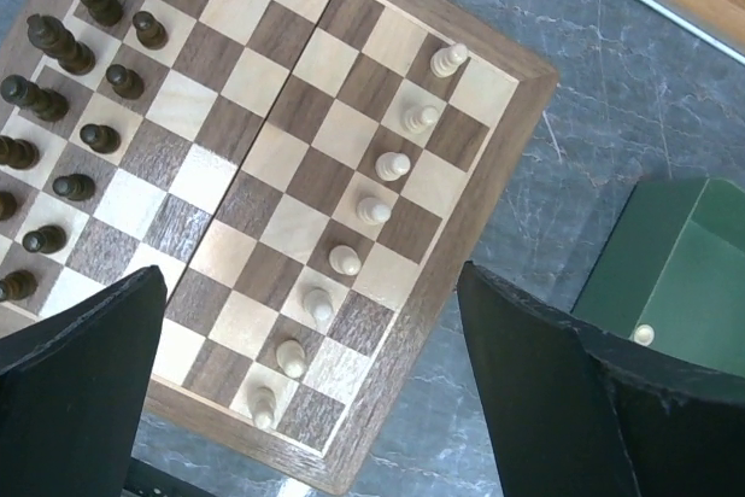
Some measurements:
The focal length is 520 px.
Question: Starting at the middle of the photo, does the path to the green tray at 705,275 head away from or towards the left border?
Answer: away from

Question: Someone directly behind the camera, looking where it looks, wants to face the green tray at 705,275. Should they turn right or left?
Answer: right

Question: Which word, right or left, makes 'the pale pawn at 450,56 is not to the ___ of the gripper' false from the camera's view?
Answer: right

